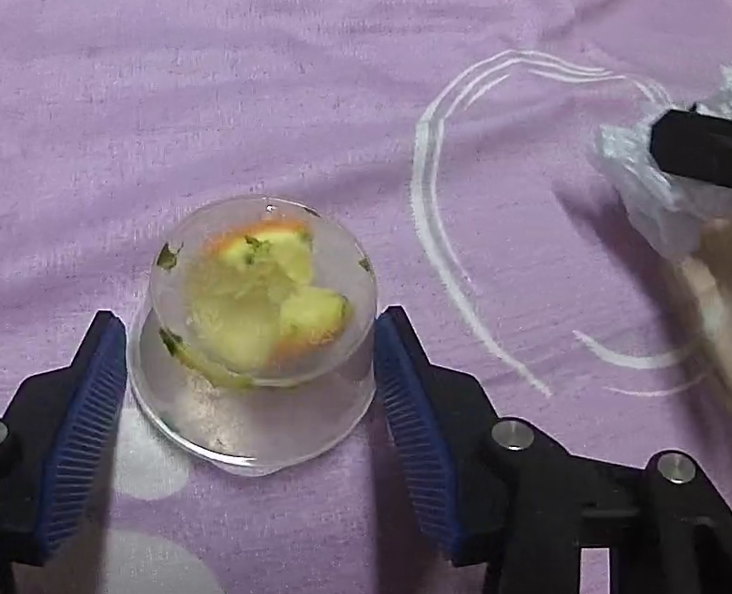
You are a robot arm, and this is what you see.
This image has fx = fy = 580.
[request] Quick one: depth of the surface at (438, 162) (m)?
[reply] Around 0.175 m.
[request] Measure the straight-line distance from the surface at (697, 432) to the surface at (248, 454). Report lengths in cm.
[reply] About 13.4 cm, straight-line.
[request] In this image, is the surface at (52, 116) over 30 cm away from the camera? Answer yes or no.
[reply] No.
